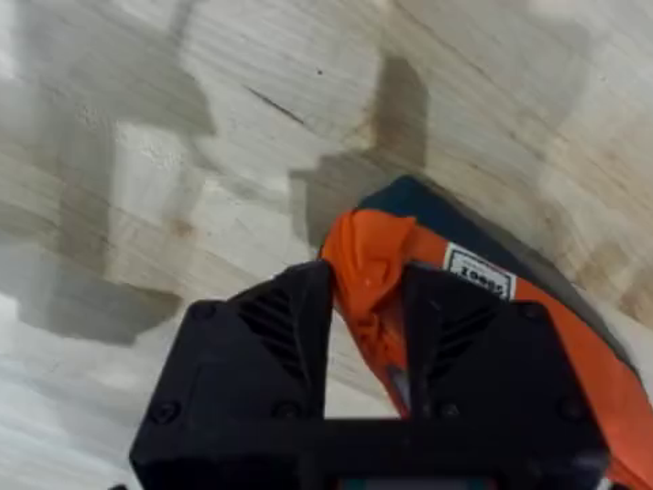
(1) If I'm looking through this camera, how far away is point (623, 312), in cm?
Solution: The depth is 28 centimeters.
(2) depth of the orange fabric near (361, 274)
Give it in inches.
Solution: 8 inches or so.
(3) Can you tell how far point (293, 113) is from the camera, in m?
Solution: Roughly 0.23 meters from the viewpoint.
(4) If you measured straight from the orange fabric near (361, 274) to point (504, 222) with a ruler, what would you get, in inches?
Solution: The distance is about 4 inches.
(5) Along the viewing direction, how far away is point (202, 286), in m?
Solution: Its depth is about 0.29 meters.
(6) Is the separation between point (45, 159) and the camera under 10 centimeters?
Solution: no
